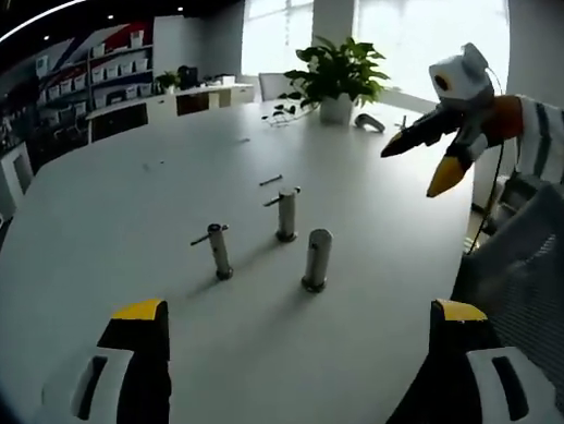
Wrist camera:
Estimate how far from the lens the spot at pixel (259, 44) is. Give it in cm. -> about 321.8 cm
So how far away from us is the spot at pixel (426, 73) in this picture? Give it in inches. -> about 66.4 in
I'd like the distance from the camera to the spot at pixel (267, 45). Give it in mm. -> about 3116 mm
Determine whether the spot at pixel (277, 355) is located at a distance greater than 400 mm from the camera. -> no
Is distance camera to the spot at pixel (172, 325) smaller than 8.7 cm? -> no
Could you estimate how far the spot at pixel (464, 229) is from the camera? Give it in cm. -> about 30.1 cm
